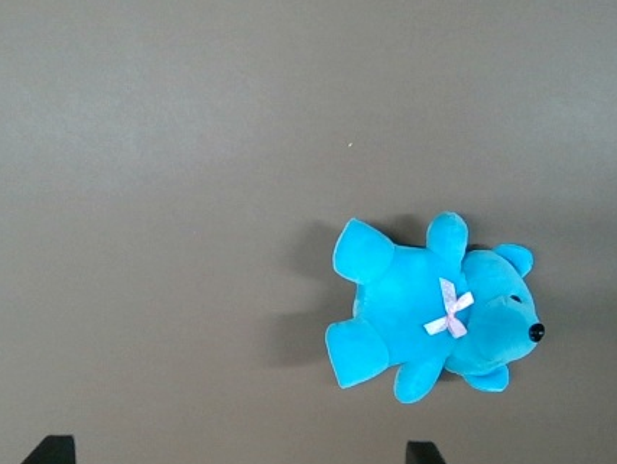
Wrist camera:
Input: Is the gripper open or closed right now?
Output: It is open
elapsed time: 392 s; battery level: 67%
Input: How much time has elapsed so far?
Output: The elapsed time is 392 s.
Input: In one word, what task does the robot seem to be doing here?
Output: Grasping
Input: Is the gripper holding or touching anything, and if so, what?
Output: The gripper doesn't appear to be holding or touching anything.
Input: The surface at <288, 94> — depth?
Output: About 527 mm.
